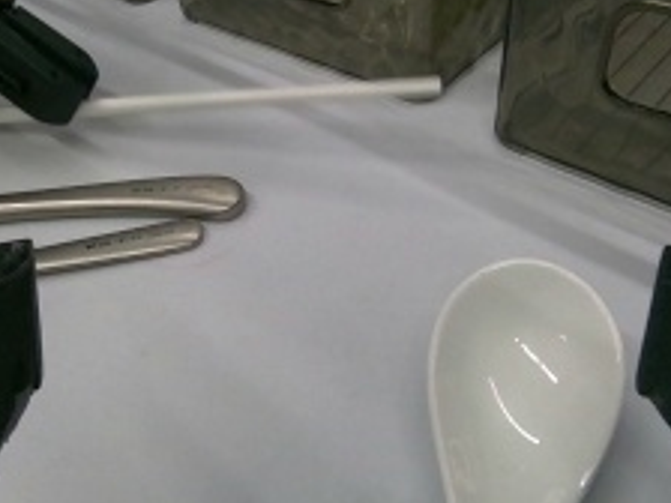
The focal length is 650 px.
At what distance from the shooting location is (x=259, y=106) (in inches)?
10.17

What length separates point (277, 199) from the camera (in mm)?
221

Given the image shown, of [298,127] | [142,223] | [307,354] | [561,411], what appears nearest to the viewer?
[561,411]

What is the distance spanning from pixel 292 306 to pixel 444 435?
59mm

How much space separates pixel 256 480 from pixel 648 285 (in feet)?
0.381

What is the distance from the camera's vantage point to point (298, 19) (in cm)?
26.3

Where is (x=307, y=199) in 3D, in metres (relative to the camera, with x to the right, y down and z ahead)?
(-0.010, -0.018, 0.220)

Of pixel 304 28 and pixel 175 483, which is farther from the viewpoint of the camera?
pixel 304 28

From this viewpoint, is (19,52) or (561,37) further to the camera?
(19,52)

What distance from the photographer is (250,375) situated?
0.571 feet

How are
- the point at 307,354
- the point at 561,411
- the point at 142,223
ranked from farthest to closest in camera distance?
the point at 142,223
the point at 307,354
the point at 561,411

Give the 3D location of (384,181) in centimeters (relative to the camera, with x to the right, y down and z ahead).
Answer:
(1.6, -2.4, 22.3)

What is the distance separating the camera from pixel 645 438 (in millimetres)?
156

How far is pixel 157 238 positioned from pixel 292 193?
1.88 inches

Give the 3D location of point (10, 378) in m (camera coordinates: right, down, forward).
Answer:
(-0.040, 0.016, 0.077)

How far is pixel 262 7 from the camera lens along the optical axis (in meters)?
0.273

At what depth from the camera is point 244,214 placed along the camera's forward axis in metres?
0.217

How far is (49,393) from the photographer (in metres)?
0.174

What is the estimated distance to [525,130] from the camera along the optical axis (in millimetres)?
220

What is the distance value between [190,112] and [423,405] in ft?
0.516

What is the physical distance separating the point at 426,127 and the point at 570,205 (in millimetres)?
59

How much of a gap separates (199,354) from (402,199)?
0.084 meters

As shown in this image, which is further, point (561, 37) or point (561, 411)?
point (561, 37)
